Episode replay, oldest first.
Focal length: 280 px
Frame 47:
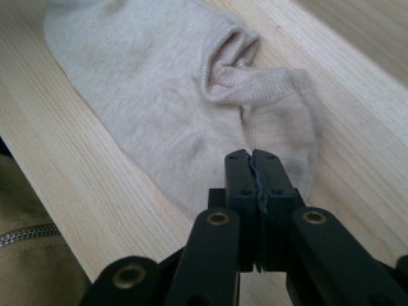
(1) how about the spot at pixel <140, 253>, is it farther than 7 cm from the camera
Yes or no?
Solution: Yes
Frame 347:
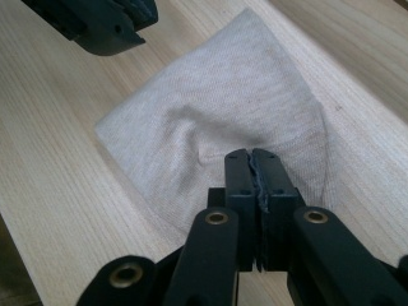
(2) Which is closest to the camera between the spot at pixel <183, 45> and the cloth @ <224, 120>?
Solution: The cloth @ <224, 120>
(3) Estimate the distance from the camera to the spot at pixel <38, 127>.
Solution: 15.3 cm
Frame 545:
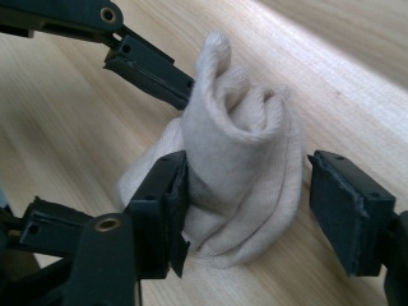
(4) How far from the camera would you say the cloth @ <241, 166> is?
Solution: 7.4 cm
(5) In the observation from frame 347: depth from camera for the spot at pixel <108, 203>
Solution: 13.3 cm
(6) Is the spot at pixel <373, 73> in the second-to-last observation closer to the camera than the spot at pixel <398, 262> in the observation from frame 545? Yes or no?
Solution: No
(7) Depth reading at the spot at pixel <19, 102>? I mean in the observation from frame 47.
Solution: 18.0 cm
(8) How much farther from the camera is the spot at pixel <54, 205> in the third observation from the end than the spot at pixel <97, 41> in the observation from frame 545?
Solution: 6.1 cm
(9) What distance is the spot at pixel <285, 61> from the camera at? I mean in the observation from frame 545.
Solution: 12.3 cm
